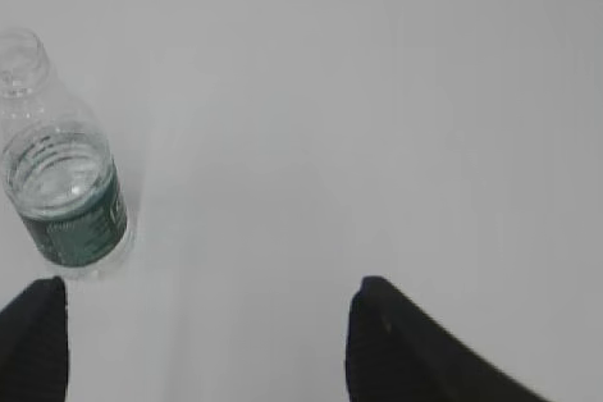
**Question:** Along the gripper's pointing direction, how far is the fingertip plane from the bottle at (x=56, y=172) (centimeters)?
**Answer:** Roughly 19.4 centimeters.

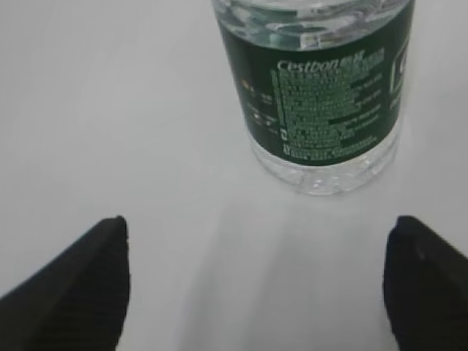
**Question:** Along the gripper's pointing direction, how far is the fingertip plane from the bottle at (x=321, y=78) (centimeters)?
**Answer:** Roughly 3.1 centimeters.

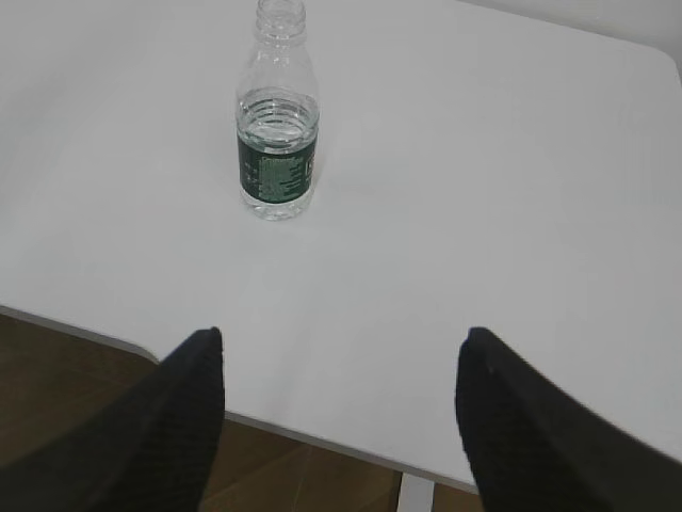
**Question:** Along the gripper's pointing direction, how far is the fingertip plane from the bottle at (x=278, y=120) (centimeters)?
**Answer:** Roughly 26.0 centimeters.

